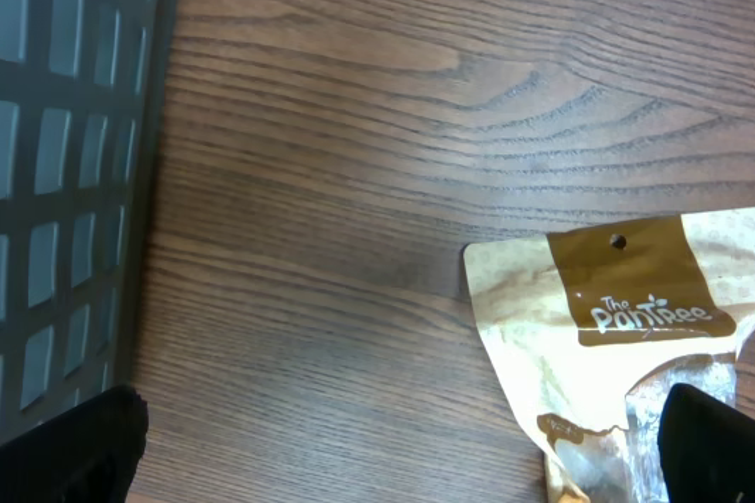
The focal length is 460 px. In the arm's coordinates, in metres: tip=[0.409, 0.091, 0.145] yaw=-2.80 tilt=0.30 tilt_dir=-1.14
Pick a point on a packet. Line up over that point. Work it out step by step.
Packet: at (622, 306)
Where the gripper would land: (398, 269)
Error right in the image ≈ 0.105 m
Error up in the image ≈ -0.010 m
Image right, in the arm's axes = (cos(yaw), sin(yaw)) = (cos(-2.80), sin(-2.80)) = (-0.942, -0.335)
Image up, in the arm's axes = (-sin(yaw), cos(yaw)) = (0.335, -0.942)
Move = error right * image right + error up * image up = 0.105 * (-0.942, -0.335) + (-0.010) * (0.335, -0.942) = (-0.102, -0.026) m
Target = tip + move = (0.409, 0.091) + (-0.102, -0.026) = (0.307, 0.065) m
Distance to move = sqrt((-0.102)^2 + (-0.026)^2) = 0.105 m
Already lined up (within 0.02 m)? 0.105 >= 0.02, so no
